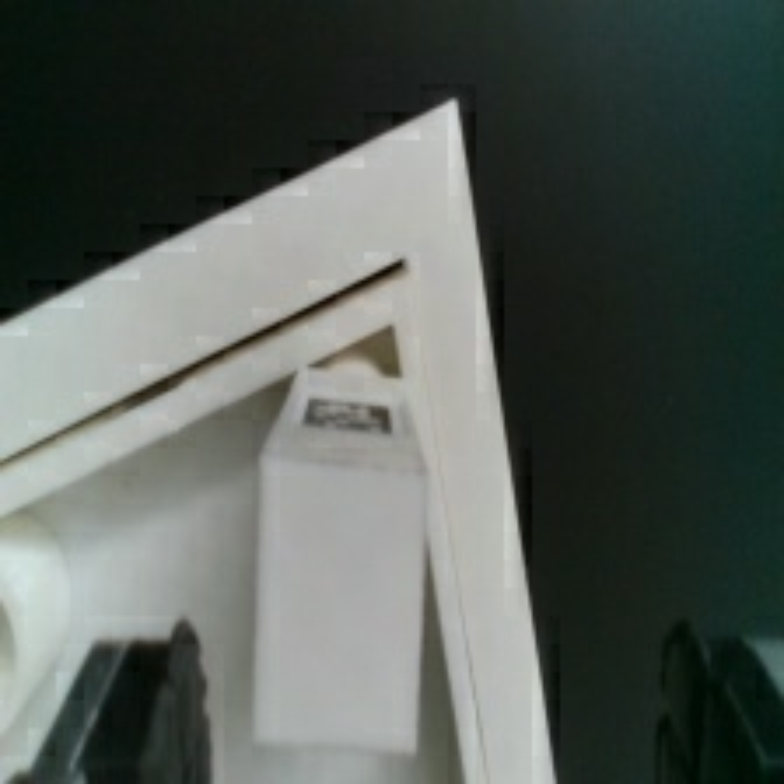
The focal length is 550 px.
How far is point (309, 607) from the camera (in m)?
0.10
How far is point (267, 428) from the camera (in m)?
0.19
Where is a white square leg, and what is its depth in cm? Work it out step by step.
Position in the image: (341, 561)
Endpoints: (260, 554), (425, 559)
Apparent span = sqrt((425 - 260)**2 + (559 - 554)**2) = 165 px
Actual span ~ 2.9 cm
Depth = focal length * actual span / apparent span = 550 * 2.9 / 165 = 9.7 cm
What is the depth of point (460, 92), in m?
0.18
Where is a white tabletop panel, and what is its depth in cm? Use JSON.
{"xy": [141, 474], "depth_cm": 18.5}
